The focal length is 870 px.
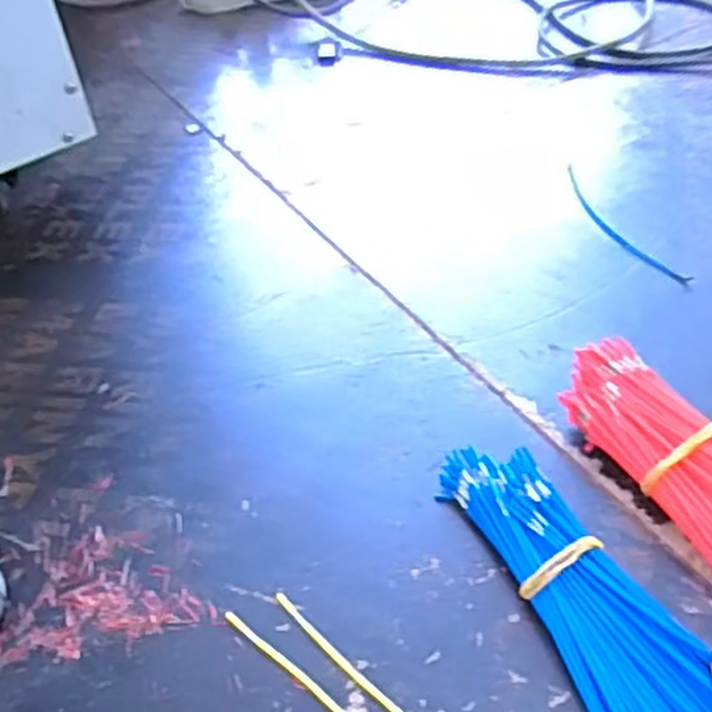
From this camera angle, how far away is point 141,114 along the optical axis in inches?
34.44

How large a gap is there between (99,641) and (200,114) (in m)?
0.553

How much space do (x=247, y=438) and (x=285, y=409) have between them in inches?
1.30

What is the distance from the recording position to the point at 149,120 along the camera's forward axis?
2.838ft

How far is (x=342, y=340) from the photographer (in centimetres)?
61.0

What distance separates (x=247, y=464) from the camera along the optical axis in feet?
1.760

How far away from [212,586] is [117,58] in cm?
67.5

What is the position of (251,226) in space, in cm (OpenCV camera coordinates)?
(-8.3, -10.1, 72.1)

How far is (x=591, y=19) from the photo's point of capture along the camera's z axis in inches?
37.78

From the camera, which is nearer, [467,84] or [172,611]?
[172,611]

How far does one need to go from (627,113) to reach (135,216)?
439 millimetres

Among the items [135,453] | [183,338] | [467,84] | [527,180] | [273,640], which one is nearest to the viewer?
[273,640]

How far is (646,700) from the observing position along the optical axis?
0.383 metres

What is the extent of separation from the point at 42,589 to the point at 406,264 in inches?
13.53

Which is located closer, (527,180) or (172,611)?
(172,611)

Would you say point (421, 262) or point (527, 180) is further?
point (527, 180)

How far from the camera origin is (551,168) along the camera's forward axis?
0.753m

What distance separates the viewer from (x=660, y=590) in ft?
1.438

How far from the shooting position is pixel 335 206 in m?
0.728

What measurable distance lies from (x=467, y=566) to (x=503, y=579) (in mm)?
21

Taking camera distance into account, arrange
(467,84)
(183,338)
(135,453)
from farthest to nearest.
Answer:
1. (467,84)
2. (183,338)
3. (135,453)

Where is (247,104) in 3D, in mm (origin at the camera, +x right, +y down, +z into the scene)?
(-101, -231, 855)

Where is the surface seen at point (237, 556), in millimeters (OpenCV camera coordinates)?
(-68, 114, 485)
